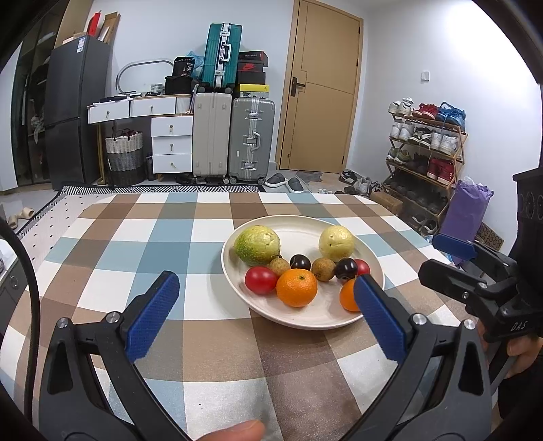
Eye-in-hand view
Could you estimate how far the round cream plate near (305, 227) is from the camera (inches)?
About 12.7 in.

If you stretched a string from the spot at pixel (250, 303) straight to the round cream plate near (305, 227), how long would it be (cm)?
About 18.1 cm.

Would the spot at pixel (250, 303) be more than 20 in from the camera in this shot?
No.

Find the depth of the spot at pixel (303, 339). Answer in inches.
About 6.6 in.

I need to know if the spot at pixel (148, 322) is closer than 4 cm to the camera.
No.

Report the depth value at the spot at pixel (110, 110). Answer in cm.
About 117.0 cm.

